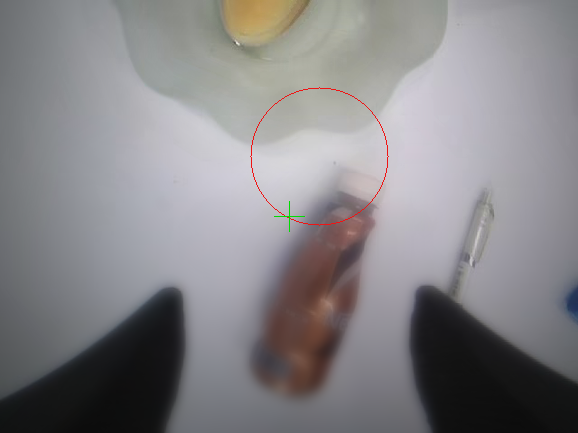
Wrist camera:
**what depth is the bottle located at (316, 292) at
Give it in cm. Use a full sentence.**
The range from the camera to the bottle located at (316, 292) is 30.0 centimeters.

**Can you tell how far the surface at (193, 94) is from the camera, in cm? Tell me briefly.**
The surface at (193, 94) is at a depth of 33.3 centimeters.

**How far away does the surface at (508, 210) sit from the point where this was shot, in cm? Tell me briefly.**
The depth at the surface at (508, 210) is 35.7 centimeters.

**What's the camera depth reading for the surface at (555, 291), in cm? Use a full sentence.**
From where the picture was taken, the surface at (555, 291) is about 36.7 centimeters away.

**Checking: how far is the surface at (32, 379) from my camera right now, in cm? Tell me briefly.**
The depth of the surface at (32, 379) is 34.7 centimeters.

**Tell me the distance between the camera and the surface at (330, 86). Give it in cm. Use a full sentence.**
Along the camera's viewing axis, the surface at (330, 86) is 33.2 centimeters out.

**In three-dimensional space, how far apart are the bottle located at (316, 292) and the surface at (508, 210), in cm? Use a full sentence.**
The 3D distance between the bottle located at (316, 292) and the surface at (508, 210) comes to 17.6 centimeters.

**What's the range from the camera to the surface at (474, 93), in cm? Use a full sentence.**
The camera is separated from the surface at (474, 93) by 34.6 centimeters.

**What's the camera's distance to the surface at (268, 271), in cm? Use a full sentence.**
From the lens, the surface at (268, 271) is about 35.0 centimeters away.

